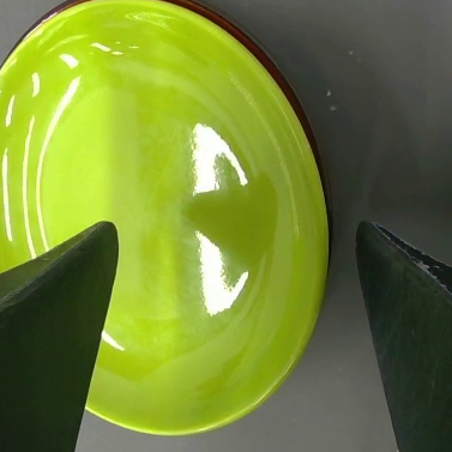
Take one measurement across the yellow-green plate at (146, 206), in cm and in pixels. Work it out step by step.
True size ≈ 14.7 cm
Edges: (27, 32), (287, 377)
Apparent size = √((287 - 27)² + (377 - 32)²) = 432 px
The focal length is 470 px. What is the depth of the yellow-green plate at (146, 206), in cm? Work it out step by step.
Distance from the camera = focal length × true size / apparent size = 470 × 14.7 / 432 = 16.0 cm
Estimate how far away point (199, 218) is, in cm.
16.5
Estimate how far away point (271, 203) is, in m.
0.15
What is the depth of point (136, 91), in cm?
16.8
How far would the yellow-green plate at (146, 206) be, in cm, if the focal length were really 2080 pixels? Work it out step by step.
Distance from the camera = focal length × true size / apparent size = 2080 × 14.7 / 432 = 70.8 cm
